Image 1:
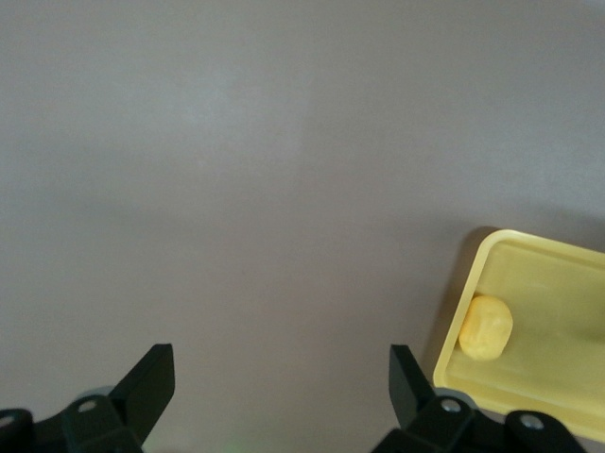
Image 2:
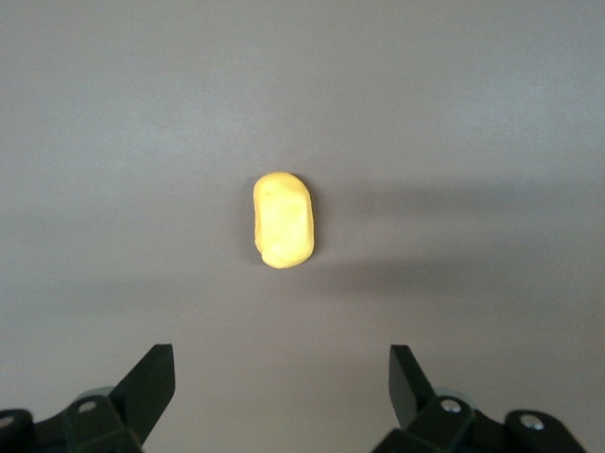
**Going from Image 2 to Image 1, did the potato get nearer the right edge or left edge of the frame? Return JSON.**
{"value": "right edge"}

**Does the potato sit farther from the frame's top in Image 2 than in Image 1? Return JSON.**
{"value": "no"}

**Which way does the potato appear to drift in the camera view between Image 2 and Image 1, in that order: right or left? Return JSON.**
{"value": "right"}

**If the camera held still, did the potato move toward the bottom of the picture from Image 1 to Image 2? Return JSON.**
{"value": "no"}

